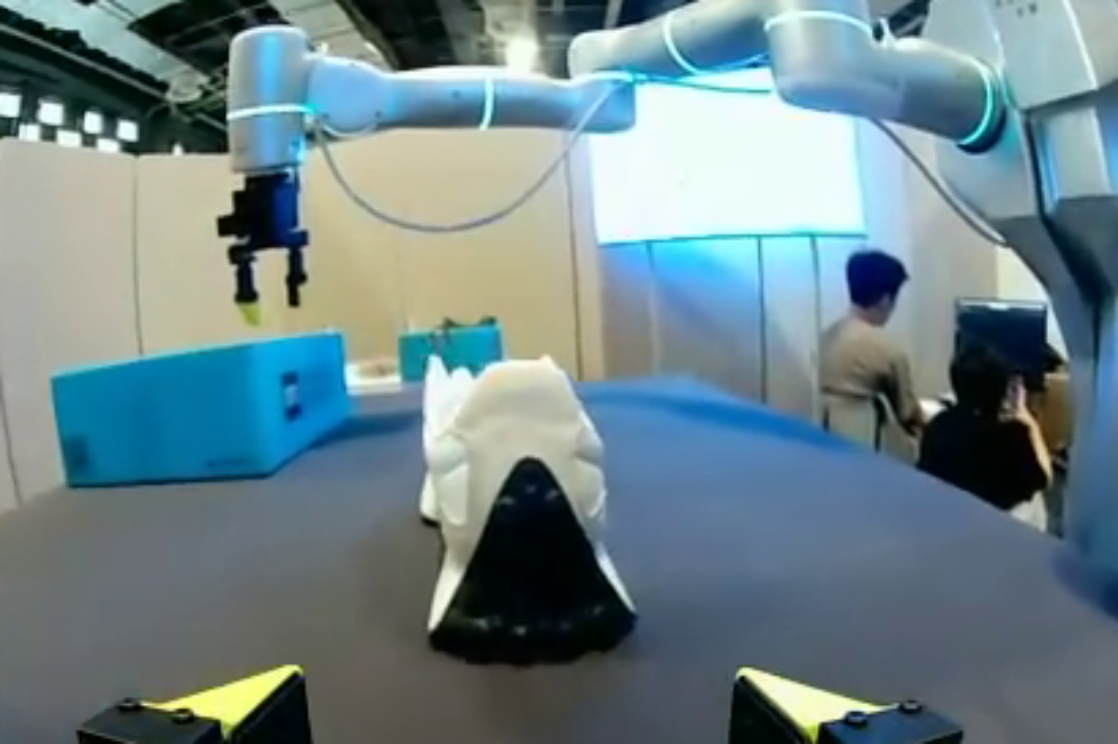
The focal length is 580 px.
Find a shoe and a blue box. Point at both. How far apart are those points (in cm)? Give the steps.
Shoe: pixel (533, 590), depth ≈ 23.2 cm
Blue box: pixel (464, 344), depth ≈ 189.2 cm
Difference across the image ≈ 48.2 cm
Depth difference = 189.2 - 23.2 = 166.0 cm
Distance = √(difference across the image² + depth difference²) = √(48.2² + 166.0²) = 172.9 cm
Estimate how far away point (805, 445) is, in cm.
57.4
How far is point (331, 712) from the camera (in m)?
0.202
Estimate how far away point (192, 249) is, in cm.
232.6
